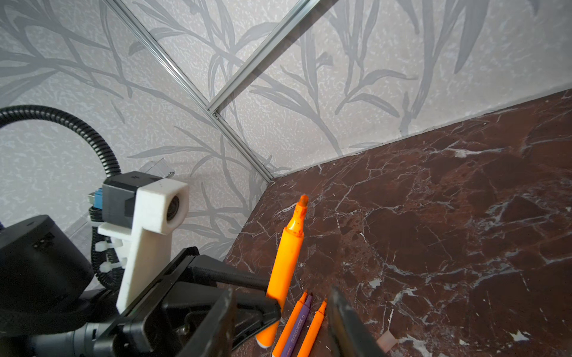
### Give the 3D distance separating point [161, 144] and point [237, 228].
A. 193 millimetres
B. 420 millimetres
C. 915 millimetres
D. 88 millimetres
B.

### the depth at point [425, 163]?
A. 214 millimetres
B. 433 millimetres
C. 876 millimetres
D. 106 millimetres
B.

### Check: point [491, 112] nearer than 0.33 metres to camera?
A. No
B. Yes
A.

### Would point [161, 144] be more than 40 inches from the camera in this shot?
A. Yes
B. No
B.

